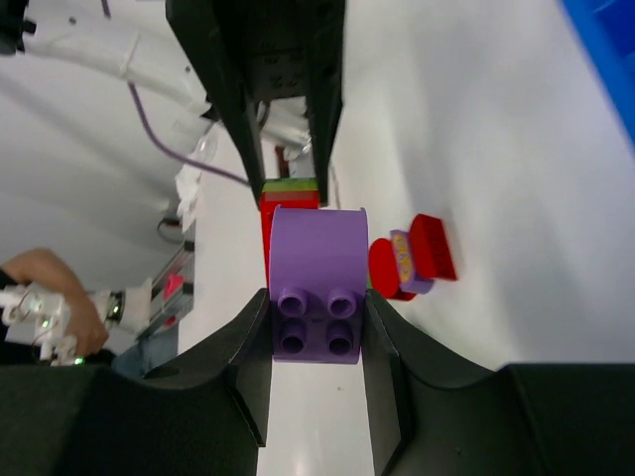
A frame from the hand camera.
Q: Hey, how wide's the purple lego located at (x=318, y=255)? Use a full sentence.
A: Edge to edge, the purple lego located at (x=318, y=255) spans 3.1 centimetres.
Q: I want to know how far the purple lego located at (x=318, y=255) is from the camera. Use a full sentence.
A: The photo places the purple lego located at (x=318, y=255) at a depth of 12.4 centimetres.
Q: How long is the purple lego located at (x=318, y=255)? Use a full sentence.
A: Taking its longest dimension, the purple lego located at (x=318, y=255) measures about 5.3 centimetres.
